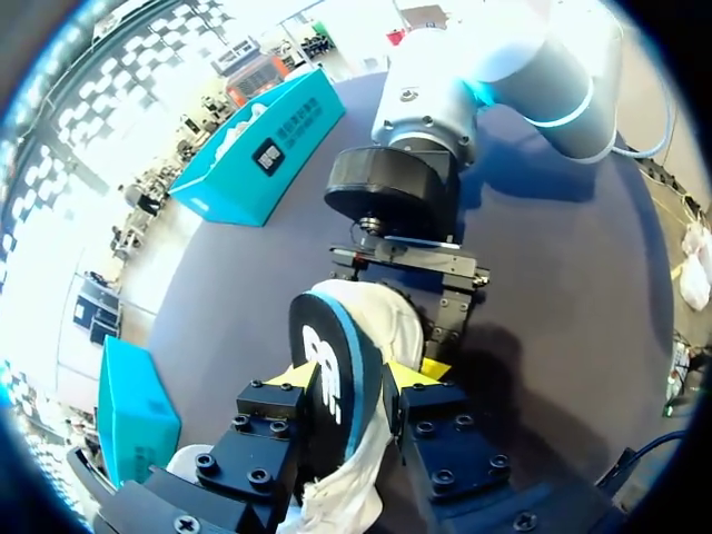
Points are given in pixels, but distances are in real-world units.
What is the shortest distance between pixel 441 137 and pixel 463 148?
0.075 ft

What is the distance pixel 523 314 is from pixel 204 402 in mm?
439

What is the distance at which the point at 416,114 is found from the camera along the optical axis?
143 millimetres

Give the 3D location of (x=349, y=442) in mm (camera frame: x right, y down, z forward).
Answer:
(-2, 75, 85)

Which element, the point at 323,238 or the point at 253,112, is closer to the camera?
the point at 323,238

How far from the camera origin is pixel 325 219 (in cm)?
32.6

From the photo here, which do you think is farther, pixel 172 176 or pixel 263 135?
pixel 172 176

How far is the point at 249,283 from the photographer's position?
33.8 cm

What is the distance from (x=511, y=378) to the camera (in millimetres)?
152

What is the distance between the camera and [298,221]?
35.1 centimetres

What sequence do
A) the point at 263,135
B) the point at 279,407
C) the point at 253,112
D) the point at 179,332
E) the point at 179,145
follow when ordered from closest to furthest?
the point at 279,407 → the point at 263,135 → the point at 179,332 → the point at 253,112 → the point at 179,145

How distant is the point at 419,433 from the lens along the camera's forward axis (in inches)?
2.37

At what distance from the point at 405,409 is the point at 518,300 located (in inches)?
6.74

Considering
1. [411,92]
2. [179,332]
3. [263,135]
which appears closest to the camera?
[411,92]

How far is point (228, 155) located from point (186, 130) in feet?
24.654

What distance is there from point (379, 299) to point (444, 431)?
0.228 feet

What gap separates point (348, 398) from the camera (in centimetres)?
9.0

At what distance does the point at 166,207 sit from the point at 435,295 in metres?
6.960

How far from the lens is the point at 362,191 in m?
0.111

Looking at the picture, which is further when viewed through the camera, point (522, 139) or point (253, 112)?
point (253, 112)

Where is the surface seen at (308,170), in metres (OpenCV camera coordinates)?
(-0.085, -0.192, 0.409)

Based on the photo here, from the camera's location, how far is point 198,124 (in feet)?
15.712

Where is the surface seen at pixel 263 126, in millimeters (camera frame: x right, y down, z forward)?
(-156, -250, 325)
